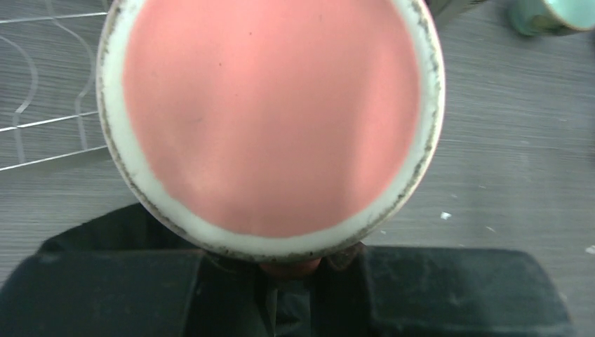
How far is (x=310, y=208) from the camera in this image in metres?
0.07

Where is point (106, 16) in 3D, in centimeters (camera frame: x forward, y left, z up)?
(28.3, 18.0, 14.5)

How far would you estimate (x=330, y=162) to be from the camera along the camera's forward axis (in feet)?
0.24

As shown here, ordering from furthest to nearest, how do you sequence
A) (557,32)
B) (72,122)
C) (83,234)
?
(557,32) > (72,122) > (83,234)

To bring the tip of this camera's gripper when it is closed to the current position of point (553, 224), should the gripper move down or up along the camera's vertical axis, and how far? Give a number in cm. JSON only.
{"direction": "down", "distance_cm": 5.1}

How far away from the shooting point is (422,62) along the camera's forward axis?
0.238 ft

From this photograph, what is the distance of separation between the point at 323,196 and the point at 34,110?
294mm

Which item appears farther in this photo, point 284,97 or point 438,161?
point 438,161

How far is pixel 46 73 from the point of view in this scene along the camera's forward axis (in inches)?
10.22

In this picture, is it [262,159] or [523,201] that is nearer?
[262,159]

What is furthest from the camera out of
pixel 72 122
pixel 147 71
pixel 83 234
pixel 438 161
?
pixel 438 161

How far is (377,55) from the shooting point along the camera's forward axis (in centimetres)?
7.3

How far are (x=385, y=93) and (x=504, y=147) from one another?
0.40 meters

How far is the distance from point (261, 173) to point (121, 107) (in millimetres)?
36

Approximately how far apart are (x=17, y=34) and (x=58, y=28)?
0.03m

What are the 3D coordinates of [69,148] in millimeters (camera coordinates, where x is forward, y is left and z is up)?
(252, 192, 18)

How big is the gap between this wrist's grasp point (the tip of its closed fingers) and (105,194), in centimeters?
18.9

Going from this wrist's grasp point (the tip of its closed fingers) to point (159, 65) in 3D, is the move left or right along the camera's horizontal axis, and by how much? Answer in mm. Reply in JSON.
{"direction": "left", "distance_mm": 30}

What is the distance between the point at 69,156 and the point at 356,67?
27.2cm

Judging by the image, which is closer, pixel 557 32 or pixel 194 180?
pixel 194 180

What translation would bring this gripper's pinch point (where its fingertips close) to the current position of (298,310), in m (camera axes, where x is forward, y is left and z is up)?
(0.073, -0.003, -0.085)

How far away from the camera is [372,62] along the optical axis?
0.07 meters

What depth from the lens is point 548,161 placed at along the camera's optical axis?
40.2cm

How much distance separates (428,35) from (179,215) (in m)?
0.07

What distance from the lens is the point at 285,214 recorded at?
72 mm

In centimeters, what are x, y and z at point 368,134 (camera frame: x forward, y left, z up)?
(7.2, -1.7, 0.9)

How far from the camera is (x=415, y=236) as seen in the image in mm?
104
